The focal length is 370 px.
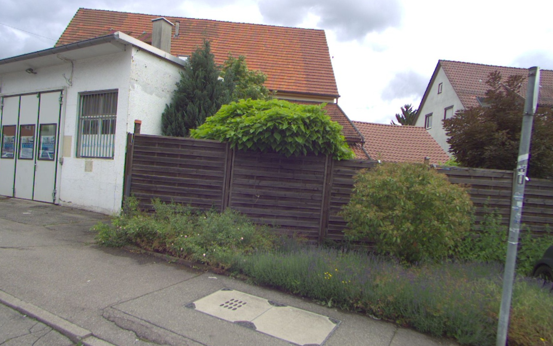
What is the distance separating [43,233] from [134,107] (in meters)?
3.95

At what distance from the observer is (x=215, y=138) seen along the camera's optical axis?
724 cm

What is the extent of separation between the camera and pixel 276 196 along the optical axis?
690 cm

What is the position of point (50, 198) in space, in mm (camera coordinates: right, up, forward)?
(-6667, -730, 10409)

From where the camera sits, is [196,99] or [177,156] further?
[196,99]

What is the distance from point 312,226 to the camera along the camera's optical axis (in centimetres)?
697

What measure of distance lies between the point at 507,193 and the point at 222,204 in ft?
18.1

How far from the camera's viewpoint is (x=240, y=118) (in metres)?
7.36

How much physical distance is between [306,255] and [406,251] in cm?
182

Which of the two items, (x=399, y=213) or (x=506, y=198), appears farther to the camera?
(x=506, y=198)

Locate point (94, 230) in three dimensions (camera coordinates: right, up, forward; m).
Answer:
(-3.82, -1.15, 7.44)

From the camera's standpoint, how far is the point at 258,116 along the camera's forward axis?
6614 mm

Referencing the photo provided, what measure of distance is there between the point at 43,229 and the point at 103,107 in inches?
156

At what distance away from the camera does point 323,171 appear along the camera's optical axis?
7001 mm

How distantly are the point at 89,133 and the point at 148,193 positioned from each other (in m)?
5.35

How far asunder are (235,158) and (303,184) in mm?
1356

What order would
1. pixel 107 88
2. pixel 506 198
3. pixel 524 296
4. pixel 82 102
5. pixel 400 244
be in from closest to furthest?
pixel 524 296 < pixel 400 244 < pixel 506 198 < pixel 107 88 < pixel 82 102

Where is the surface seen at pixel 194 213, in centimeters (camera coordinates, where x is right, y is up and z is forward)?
(-152, -71, 667)

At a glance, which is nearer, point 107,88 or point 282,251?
point 282,251

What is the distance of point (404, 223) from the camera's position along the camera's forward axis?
17.6ft

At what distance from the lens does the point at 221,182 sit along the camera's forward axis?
679 cm

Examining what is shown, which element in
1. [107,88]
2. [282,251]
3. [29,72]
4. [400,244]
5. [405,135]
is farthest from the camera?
[405,135]

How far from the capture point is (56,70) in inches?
423
